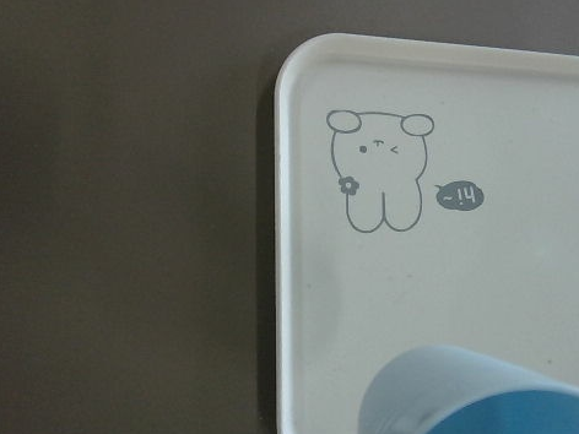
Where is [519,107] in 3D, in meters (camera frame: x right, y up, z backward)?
(0.130, 0.062, -0.314)

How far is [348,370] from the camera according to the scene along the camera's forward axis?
0.282 metres

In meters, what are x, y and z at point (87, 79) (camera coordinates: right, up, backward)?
(-0.092, 0.063, -0.265)

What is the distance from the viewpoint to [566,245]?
1.033ft

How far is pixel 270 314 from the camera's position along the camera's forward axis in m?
0.276

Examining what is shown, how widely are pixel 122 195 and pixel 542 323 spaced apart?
0.754 ft

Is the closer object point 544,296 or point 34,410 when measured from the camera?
point 34,410

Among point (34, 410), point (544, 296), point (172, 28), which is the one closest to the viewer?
point (34, 410)

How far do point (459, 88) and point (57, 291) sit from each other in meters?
0.225

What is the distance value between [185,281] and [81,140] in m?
0.079

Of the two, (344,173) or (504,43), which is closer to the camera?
(344,173)

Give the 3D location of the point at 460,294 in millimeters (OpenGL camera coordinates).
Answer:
(90, -41, -298)

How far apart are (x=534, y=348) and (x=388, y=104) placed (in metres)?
0.155

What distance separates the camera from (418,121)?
0.300 metres

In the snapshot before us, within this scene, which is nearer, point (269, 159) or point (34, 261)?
point (34, 261)

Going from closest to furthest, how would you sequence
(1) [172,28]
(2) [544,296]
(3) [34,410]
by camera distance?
(3) [34,410]
(1) [172,28]
(2) [544,296]

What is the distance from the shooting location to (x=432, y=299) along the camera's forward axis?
0.964 ft

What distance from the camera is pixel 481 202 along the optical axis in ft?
0.999

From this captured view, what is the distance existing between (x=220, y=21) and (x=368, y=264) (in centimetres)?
14.1

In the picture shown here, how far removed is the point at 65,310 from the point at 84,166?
64mm

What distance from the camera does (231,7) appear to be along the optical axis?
282 millimetres

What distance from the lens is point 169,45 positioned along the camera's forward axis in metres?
0.274

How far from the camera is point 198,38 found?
27.7cm
